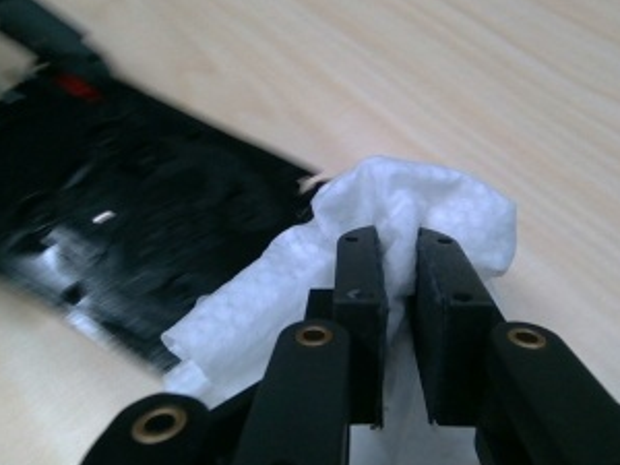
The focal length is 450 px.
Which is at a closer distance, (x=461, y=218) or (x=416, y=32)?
(x=461, y=218)

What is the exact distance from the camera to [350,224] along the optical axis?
0.09m

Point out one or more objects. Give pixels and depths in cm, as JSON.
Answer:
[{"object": "crumpled white wipe", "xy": [428, 205], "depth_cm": 9.1}]

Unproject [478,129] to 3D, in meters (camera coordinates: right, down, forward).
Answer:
(0.067, -0.041, 0.173)

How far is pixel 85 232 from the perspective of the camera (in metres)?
0.12

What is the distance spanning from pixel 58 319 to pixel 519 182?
0.533 ft

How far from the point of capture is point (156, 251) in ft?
0.40

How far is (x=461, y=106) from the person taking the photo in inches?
7.09

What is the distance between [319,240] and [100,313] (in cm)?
6.3

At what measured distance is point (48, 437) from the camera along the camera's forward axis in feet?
0.42

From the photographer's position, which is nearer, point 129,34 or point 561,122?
point 561,122

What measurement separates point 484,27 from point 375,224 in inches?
6.40

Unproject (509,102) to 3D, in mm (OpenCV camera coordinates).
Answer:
(83, -54, 179)

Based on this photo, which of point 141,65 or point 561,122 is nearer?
point 561,122

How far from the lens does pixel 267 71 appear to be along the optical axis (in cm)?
19.9

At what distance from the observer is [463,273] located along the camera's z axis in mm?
74

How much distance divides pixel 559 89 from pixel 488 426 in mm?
166

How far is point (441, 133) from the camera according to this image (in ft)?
0.57
